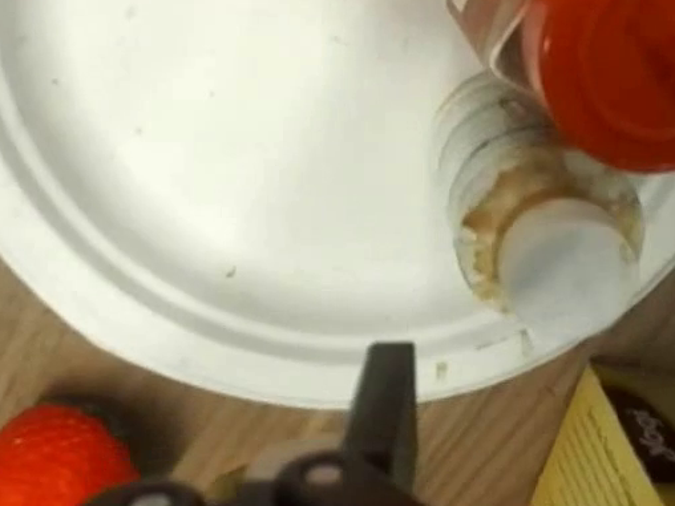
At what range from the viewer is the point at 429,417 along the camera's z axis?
1.029 feet

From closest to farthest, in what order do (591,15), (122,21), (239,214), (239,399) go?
(591,15), (122,21), (239,214), (239,399)

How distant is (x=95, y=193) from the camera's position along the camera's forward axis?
273mm

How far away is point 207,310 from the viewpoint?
282 mm

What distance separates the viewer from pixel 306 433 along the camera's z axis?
0.32 m

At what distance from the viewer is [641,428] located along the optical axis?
271mm

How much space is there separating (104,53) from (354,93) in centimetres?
6.4

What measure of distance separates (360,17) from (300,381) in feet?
0.34

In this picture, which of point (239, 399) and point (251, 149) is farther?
point (239, 399)

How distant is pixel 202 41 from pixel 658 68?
0.459 ft

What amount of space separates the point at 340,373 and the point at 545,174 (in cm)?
11.2

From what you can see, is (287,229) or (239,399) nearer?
(287,229)

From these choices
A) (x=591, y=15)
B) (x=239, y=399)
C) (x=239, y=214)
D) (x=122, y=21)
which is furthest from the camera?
(x=239, y=399)

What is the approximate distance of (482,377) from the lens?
11.17 inches

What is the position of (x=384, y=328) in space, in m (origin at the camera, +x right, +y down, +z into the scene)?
(0.014, 0.022, 0.287)

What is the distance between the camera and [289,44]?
0.26m

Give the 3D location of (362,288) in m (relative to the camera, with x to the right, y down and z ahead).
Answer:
(0.008, 0.011, 0.290)

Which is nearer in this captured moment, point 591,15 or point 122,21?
point 591,15

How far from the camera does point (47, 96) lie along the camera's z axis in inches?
10.37

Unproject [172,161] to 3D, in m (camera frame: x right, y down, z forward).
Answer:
(-0.044, -0.025, 0.276)

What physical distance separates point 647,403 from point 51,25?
0.641ft

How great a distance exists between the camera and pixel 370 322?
0.29 metres

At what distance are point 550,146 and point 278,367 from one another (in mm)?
118
